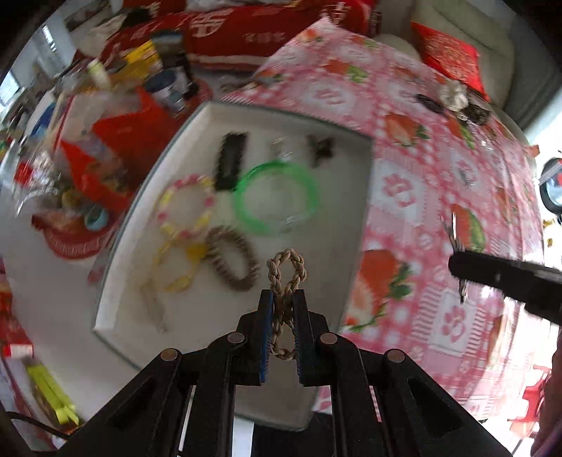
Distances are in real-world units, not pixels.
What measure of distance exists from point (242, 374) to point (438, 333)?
0.744 ft

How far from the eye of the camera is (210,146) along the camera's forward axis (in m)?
0.229

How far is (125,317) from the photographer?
16.8 cm

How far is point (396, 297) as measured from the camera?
0.191 m

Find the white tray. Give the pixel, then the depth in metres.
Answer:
(365, 197), 0.185 metres

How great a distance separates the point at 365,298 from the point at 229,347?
15.4cm

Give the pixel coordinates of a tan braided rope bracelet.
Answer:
(285, 278)

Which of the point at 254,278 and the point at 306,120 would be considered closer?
the point at 254,278

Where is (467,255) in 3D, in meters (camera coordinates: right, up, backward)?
(0.122, -0.010, -0.105)

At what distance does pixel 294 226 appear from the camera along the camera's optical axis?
0.662ft

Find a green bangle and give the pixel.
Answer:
(278, 197)

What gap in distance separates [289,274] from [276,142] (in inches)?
5.76

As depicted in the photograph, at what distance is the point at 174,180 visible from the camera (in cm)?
21.3

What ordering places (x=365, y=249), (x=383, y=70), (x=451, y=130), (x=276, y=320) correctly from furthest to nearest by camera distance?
(x=383, y=70), (x=451, y=130), (x=365, y=249), (x=276, y=320)

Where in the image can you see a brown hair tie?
(230, 258)

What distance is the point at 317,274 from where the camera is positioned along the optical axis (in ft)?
0.621

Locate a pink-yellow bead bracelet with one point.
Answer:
(186,207)

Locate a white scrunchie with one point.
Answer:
(455,97)

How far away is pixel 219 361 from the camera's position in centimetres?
6.5

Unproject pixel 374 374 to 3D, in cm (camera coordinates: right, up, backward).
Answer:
(3.3, -4.9, -6.3)

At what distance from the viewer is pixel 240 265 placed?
18.7cm

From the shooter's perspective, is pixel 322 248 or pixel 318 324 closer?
pixel 318 324

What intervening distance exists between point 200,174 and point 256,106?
102 millimetres
